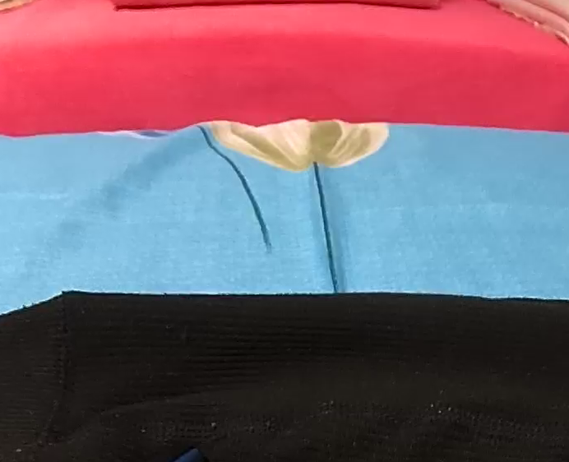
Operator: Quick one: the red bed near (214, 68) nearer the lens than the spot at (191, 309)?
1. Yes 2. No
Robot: 2
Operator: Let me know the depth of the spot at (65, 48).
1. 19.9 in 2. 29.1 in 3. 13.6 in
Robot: 2
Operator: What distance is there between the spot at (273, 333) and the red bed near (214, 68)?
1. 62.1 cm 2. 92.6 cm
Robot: 1
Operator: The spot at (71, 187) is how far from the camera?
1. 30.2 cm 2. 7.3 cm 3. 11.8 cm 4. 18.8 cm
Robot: 1
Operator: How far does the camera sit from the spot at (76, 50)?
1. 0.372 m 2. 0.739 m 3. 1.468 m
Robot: 2
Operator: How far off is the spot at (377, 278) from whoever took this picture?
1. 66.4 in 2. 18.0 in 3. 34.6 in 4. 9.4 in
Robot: 4
